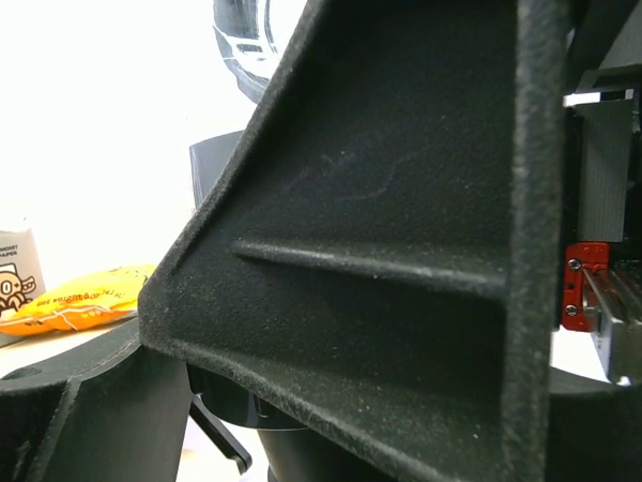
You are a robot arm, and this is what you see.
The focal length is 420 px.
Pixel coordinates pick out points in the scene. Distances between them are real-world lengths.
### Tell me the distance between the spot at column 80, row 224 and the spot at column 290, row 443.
63.4 centimetres

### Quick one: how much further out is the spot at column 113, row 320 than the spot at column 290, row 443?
25.8 centimetres

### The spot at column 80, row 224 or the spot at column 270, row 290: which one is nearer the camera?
The spot at column 270, row 290

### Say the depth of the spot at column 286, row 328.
6.3 centimetres

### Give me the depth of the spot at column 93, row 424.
7.7 centimetres

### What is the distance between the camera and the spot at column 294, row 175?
6.1 centimetres

